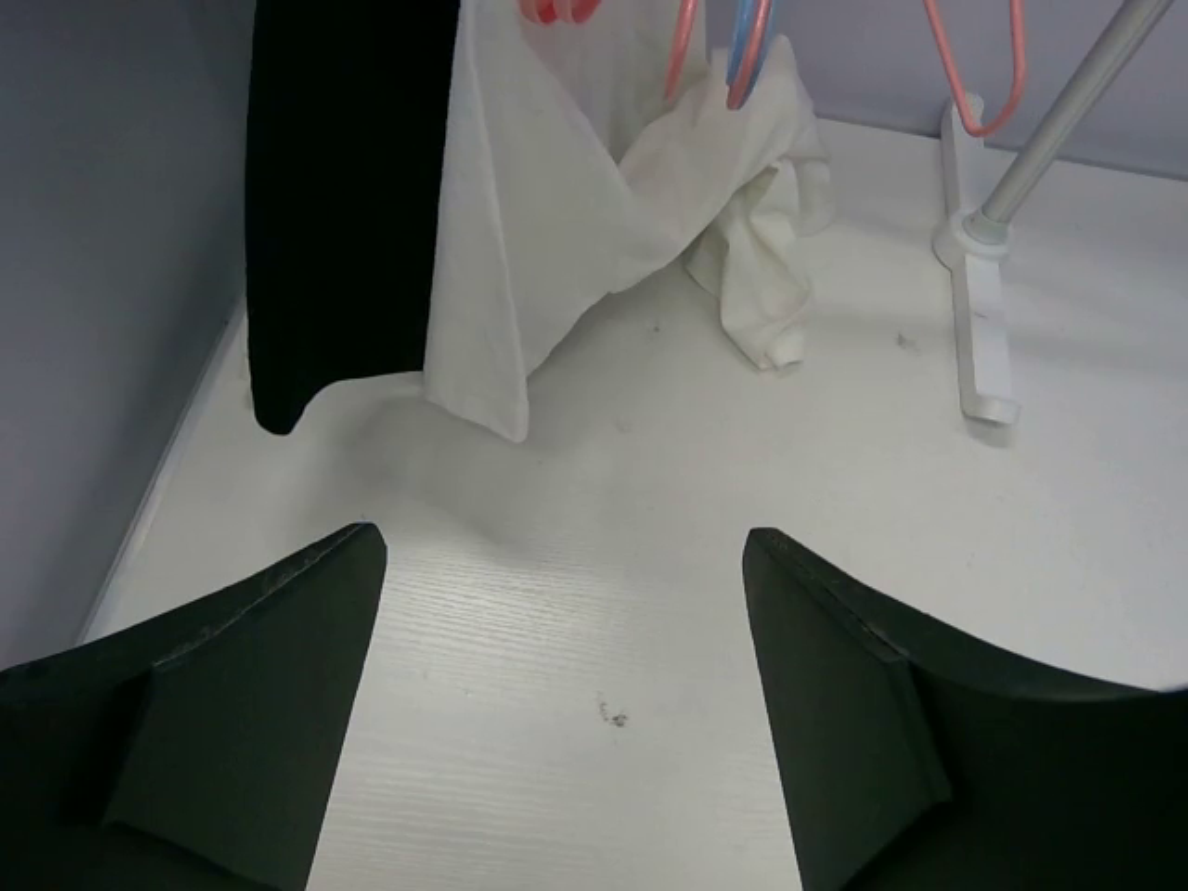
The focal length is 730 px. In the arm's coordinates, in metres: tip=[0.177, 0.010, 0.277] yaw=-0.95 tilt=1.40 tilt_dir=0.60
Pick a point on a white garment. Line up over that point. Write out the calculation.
White garment: pixel (550, 227)
Going straight down, the gripper lands at: (524, 741)
Error right in the image ≈ -0.001 m
Error up in the image ≈ 0.203 m
Image right, in the arm's axes = (cos(yaw), sin(yaw)) = (cos(-0.95), sin(-0.95)) = (0.582, -0.813)
Image up, in the arm's axes = (-sin(yaw), cos(yaw)) = (0.813, 0.582)
Move = error right × image right + error up × image up = -0.001 × (0.582, -0.813) + 0.203 × (0.813, 0.582) = (0.164, 0.119) m
New position = tip + move = (0.177, 0.010) + (0.164, 0.119) = (0.341, 0.129) m
Length of the move = √(0.164² + 0.119²) = 0.203 m
Already lined up (within 0.02 m)? 0.203 ≥ 0.02, so no
